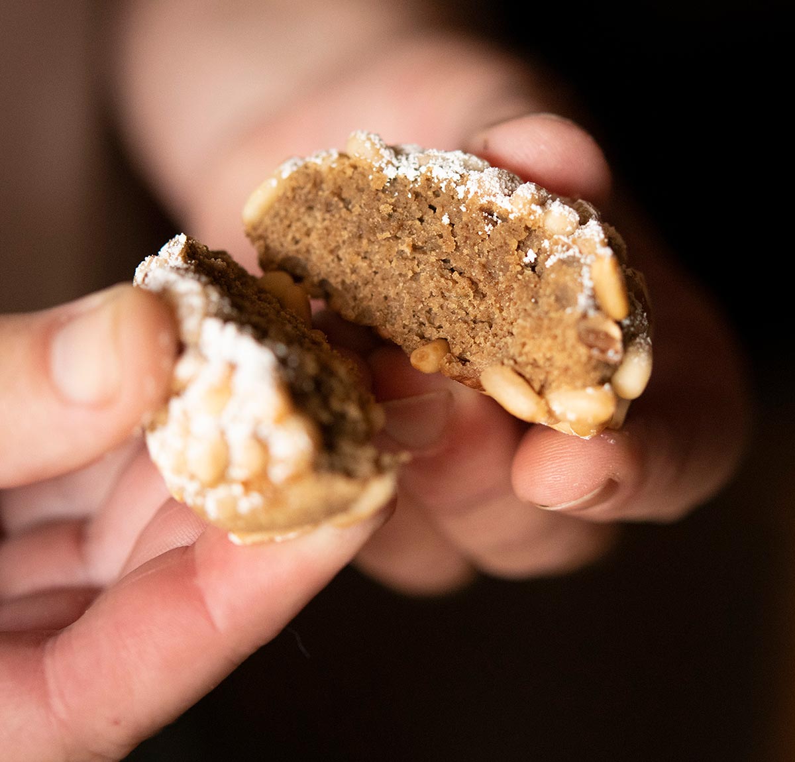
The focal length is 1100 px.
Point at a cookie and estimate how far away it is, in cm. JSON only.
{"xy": [466, 275], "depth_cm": 13.1}
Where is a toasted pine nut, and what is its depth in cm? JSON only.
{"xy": [582, 405], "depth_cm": 12.2}
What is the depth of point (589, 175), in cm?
14.9
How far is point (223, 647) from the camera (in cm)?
12.8
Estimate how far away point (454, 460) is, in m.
0.166
